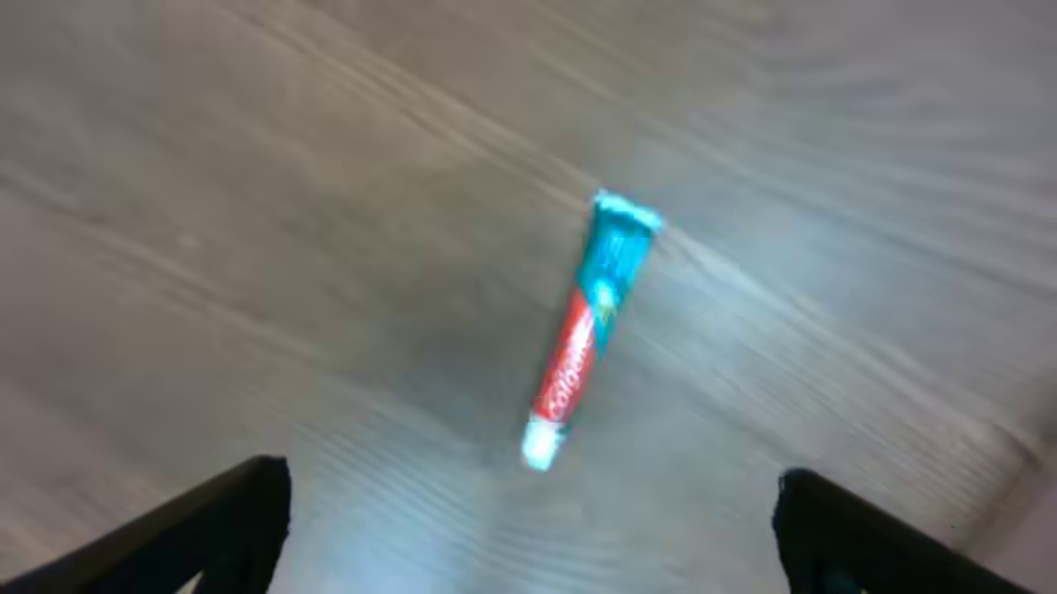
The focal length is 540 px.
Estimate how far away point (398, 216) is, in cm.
29.8
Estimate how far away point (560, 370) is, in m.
0.28
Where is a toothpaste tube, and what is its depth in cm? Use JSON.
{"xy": [582, 329], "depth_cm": 27.9}
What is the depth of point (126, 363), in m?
0.31
